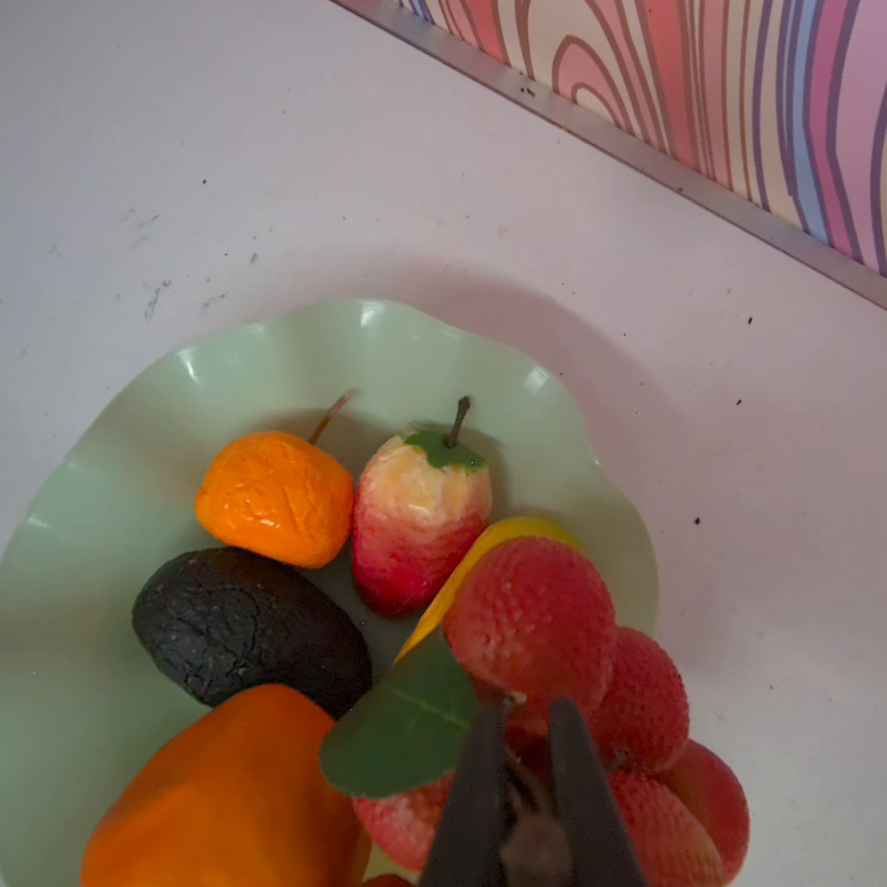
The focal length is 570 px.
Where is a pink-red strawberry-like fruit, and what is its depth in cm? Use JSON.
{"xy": [530, 630], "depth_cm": 10.3}
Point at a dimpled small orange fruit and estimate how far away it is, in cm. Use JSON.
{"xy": [278, 490], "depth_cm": 21.6}
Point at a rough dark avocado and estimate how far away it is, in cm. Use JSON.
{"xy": [234, 624], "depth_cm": 20.4}
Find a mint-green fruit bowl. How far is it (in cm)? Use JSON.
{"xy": [82, 708], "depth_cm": 20.3}
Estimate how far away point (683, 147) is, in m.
0.365
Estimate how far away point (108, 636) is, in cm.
21.5
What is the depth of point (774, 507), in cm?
28.9
